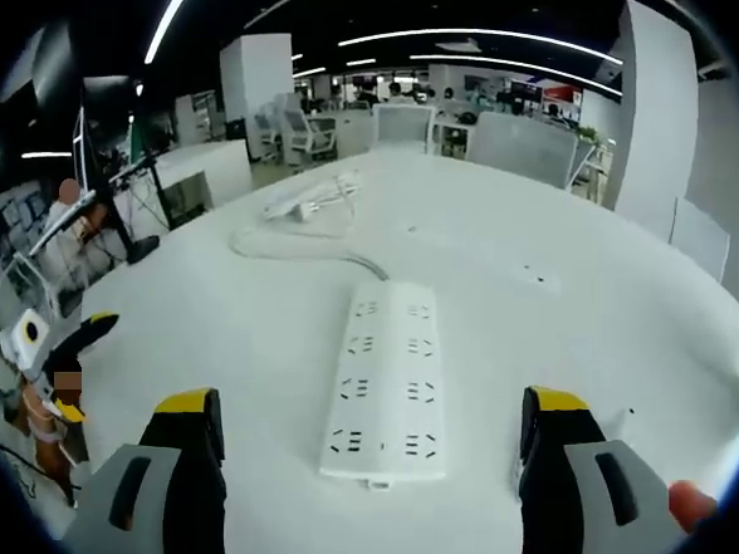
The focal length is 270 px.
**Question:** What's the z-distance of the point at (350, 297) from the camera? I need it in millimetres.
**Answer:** The point at (350, 297) sits about 319 millimetres away.

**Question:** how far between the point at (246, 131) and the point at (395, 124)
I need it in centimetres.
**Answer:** Around 288.9 centimetres.

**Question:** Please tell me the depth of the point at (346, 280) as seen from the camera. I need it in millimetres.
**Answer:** Roughly 345 millimetres from the viewpoint.

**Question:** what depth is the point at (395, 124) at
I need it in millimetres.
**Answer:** About 1632 millimetres from the camera.

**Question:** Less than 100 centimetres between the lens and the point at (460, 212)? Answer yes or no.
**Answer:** yes

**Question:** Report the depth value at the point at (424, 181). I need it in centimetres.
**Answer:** About 65.4 centimetres from the camera.

